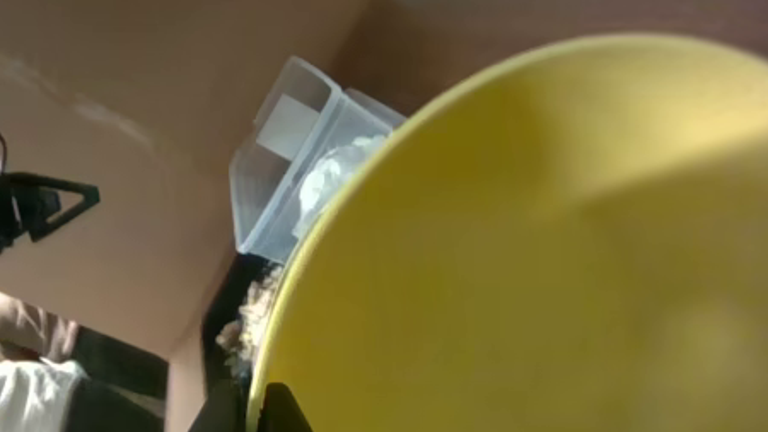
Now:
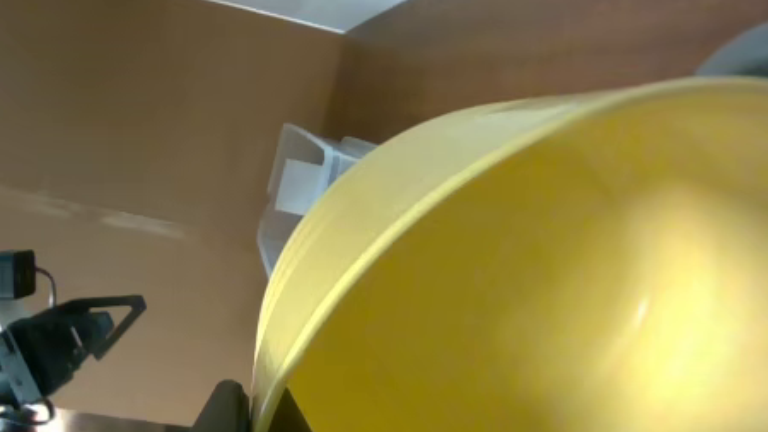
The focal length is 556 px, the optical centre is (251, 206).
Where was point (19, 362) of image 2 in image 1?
out of view
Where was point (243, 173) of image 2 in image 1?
[231, 98]
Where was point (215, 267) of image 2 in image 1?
[177, 186]
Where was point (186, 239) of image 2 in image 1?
[155, 150]
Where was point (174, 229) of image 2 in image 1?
[146, 136]
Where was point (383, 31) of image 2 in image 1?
out of view
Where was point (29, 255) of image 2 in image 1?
out of view
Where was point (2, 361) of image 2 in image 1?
out of view
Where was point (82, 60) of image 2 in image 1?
out of view
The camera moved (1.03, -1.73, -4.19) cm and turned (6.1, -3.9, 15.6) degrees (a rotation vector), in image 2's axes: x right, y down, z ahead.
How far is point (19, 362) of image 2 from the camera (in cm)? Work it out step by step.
In image 1: out of view, so can't triangulate
Estimated depth ~ 44.5 cm
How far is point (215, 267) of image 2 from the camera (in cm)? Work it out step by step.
In image 1: (177, 186)
Lens distortion: small
Corrected for the turn = (177, 186) rotated by (-6.1, 3.9, -15.6) degrees = (220, 260)
Disparity in y = 260 - 267 = -7 px, too small to triangulate
Estimated depth ~ 104.6 cm
